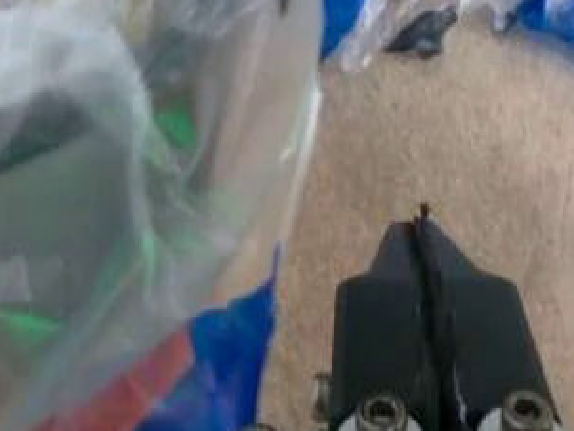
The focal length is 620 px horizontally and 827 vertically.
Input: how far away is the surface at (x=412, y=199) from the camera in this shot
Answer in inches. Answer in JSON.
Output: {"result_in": 19.7}
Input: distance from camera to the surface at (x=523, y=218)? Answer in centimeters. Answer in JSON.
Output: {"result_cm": 52.4}
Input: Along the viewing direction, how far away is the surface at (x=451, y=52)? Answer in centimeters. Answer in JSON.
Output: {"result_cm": 59.6}
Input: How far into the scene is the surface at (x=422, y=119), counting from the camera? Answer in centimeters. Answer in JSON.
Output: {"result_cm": 54.4}
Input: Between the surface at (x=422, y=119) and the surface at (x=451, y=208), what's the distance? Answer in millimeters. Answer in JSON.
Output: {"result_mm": 72}
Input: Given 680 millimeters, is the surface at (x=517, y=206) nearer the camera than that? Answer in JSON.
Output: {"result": true}
